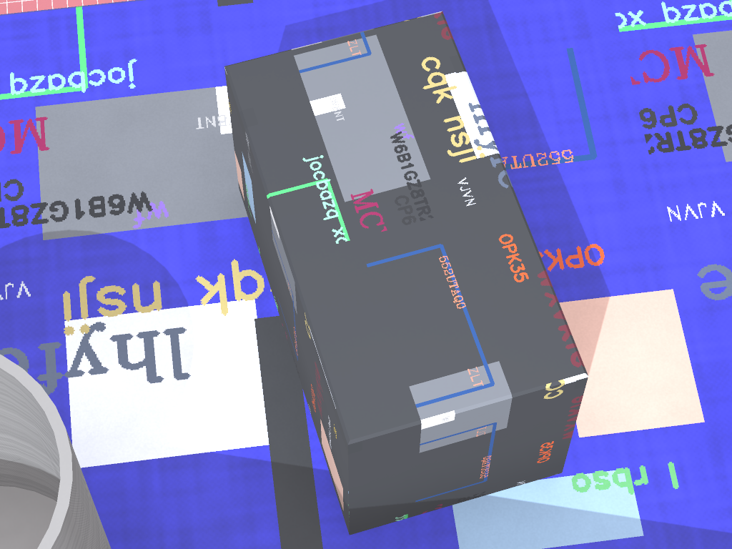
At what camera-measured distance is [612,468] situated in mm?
545

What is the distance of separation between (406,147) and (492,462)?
9.3cm

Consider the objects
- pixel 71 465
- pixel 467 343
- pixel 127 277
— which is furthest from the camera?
pixel 127 277

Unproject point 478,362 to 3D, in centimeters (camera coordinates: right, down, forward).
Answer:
(3.0, 2.3, 48.1)

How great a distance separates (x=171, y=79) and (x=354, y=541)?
0.575 ft

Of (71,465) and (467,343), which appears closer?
(71,465)

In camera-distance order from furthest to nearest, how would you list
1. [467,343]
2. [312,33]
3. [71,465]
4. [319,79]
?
[312,33]
[319,79]
[467,343]
[71,465]

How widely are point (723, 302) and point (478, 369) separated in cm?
12.4

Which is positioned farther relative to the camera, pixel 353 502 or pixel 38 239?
pixel 38 239

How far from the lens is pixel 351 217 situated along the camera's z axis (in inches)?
19.76

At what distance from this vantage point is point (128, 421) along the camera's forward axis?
1.811 ft

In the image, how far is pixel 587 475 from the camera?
0.544 m

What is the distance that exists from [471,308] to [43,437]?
0.120m

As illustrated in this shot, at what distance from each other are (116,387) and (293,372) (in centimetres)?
5.5

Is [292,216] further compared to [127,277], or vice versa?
[127,277]

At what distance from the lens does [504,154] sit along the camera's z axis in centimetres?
59.7

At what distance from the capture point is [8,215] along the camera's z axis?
0.585 metres

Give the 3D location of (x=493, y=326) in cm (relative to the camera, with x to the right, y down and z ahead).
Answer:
(3.5, 1.4, 48.6)

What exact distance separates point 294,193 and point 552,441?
103mm

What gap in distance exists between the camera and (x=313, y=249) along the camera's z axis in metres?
0.497

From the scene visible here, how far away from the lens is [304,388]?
551mm

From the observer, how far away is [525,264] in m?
0.495

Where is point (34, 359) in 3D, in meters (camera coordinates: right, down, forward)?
(-0.103, 0.026, 0.562)
